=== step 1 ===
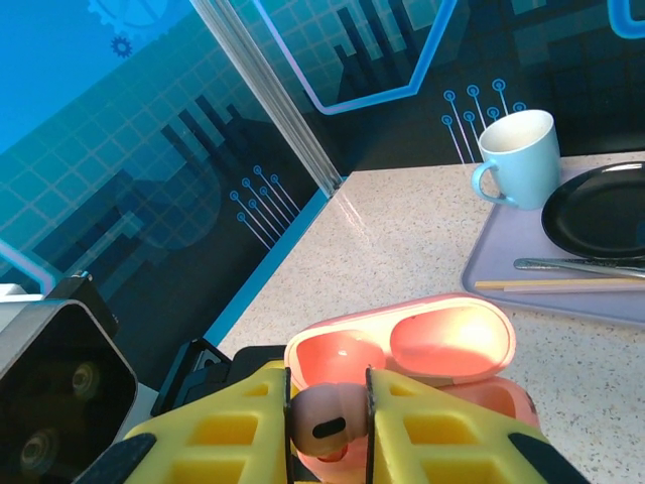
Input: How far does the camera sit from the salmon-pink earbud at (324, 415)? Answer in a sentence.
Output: Relative to the camera, the salmon-pink earbud at (324, 415) sits at a depth of 78 mm.
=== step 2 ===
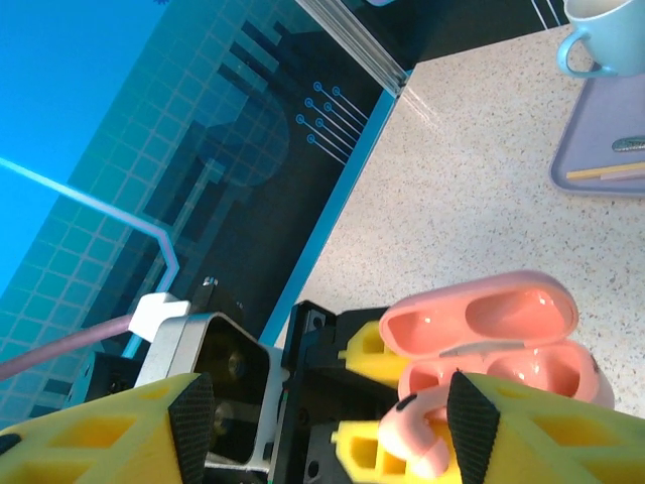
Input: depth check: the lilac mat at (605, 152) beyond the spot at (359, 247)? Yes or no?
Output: no
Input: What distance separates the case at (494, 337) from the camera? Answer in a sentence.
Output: From the lens, the case at (494, 337) is about 118 mm away.
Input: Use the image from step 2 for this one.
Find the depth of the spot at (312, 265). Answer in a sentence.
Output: In camera coordinates, the spot at (312, 265) has a depth of 760 mm.
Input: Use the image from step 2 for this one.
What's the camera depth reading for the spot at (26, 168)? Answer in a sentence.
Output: The distance between the camera and the spot at (26, 168) comes out to 545 mm.
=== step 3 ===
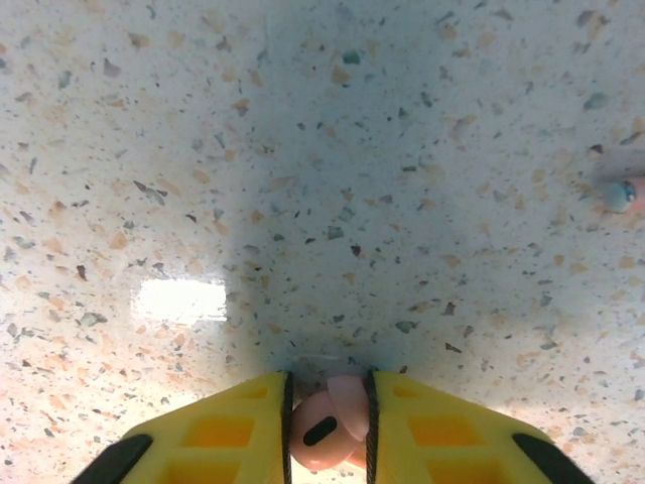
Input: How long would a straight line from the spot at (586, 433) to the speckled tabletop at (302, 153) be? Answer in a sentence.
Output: Taking depth into account, the spot at (586, 433) and the speckled tabletop at (302, 153) are 95 mm apart.
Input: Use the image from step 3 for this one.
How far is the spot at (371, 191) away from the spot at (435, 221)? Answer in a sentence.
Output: A straight line from the spot at (371, 191) to the spot at (435, 221) would be 14 mm long.
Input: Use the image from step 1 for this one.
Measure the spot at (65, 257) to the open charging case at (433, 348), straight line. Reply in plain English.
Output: Straight-line distance, the spot at (65, 257) to the open charging case at (433, 348): 630 mm.
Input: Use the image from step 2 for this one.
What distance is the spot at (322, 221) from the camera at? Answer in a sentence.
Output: The depth at the spot at (322, 221) is 798 mm.
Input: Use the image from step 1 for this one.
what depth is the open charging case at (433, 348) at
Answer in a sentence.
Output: The camera sees the open charging case at (433, 348) at a depth of 101 mm.
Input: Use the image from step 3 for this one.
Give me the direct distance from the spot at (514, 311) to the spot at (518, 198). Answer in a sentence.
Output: The actual distance between the spot at (514, 311) and the spot at (518, 198) is close to 25 mm.
